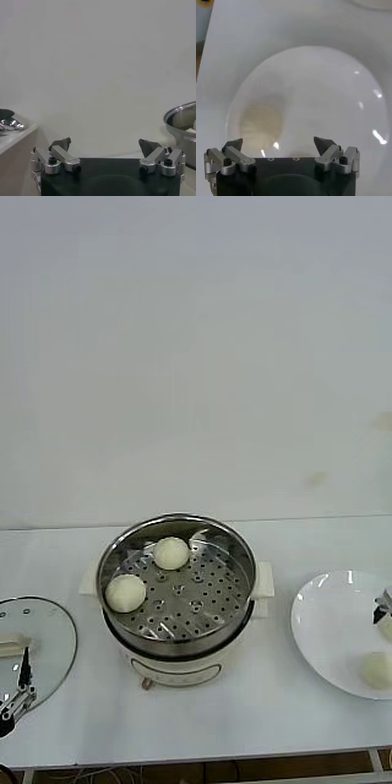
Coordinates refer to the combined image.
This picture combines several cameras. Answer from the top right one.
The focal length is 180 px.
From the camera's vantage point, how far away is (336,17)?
345mm

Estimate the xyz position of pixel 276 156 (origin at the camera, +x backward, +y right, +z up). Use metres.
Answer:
(-0.335, -0.035, -0.113)

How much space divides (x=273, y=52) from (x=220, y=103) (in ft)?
0.439

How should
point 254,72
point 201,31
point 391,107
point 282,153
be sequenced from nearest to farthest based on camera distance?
point 254,72
point 282,153
point 391,107
point 201,31

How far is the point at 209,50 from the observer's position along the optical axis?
296 millimetres

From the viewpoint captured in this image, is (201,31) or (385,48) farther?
(201,31)

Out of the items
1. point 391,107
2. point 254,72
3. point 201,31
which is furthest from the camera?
point 201,31

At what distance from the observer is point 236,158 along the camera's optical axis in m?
0.155

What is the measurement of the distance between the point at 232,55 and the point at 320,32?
16.8cm

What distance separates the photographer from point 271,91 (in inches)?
12.59

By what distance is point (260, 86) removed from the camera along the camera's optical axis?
12.23 inches

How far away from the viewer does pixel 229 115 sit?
0.297 meters

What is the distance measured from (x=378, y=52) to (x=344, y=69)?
86 mm

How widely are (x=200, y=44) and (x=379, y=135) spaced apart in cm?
82.1

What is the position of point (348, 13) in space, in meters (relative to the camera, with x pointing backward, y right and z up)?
(-0.349, 0.101, 0.160)

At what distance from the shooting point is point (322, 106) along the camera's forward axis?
347 millimetres

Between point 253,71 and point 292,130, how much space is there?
13.2 cm

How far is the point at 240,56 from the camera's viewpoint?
1.013 feet

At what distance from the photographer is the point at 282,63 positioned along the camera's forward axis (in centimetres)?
31.4

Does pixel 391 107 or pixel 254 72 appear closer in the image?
pixel 254 72

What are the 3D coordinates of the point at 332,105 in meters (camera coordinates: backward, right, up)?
(-0.352, 0.072, -0.015)

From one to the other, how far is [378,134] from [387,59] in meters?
0.148
